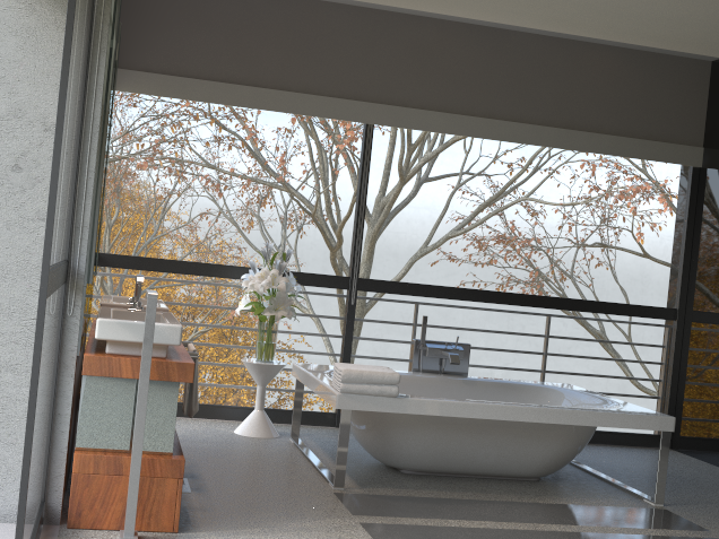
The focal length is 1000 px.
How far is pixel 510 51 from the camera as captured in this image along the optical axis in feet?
24.2

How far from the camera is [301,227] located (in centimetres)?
2190

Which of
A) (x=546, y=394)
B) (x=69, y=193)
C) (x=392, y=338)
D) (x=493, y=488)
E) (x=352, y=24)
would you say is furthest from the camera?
(x=392, y=338)

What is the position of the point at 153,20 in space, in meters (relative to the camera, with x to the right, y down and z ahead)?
(-1.40, -1.69, 6.76)

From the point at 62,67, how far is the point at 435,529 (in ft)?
9.24

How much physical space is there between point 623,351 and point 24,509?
24.9 ft

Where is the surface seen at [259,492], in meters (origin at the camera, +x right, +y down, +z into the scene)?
(-0.50, 1.11, 4.99)

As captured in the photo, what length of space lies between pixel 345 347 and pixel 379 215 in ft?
43.2

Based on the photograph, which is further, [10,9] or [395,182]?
[395,182]

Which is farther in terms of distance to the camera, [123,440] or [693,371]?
[693,371]

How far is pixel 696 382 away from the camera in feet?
24.8

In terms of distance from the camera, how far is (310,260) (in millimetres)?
8653

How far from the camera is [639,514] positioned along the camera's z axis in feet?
17.7

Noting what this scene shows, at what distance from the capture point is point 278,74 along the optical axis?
6974mm

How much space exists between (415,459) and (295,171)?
148 inches

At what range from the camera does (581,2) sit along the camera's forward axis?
5726 mm

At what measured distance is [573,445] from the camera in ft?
19.2

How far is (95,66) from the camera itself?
4033 mm

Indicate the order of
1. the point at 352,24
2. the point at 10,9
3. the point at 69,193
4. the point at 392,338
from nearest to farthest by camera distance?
the point at 69,193 → the point at 10,9 → the point at 352,24 → the point at 392,338

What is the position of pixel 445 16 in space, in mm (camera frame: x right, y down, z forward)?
(615, -1805, 7160)

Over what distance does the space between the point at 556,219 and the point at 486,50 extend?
2.54 metres

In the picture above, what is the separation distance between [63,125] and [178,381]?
1555 millimetres

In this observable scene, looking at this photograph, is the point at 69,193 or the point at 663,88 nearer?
the point at 69,193
